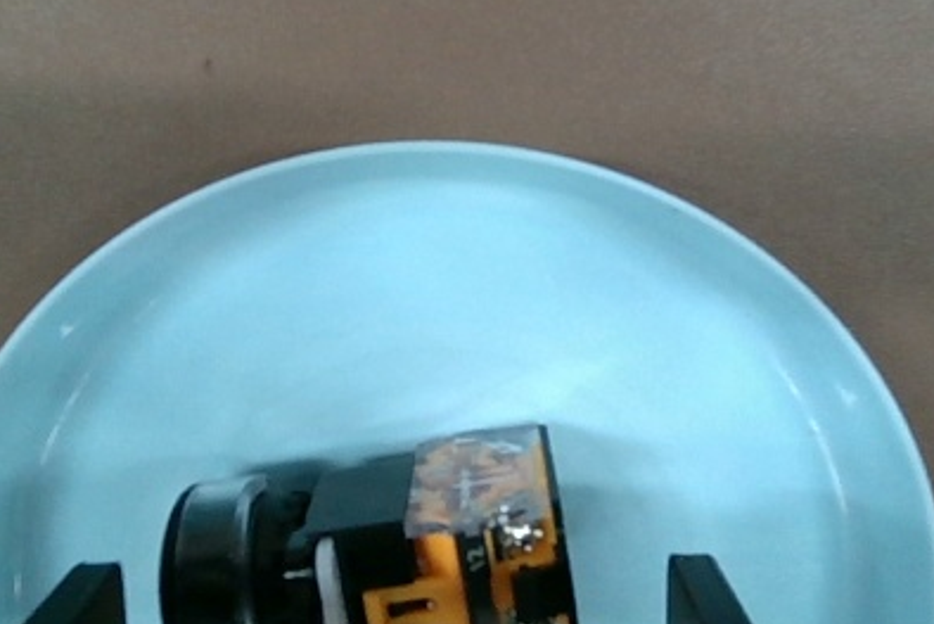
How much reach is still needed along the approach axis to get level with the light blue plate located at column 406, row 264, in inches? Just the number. 0.4
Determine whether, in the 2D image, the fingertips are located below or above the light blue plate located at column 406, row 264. below
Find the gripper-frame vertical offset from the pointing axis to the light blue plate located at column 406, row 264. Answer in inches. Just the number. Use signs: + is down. -2.2
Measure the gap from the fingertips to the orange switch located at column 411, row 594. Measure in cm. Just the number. 2.1
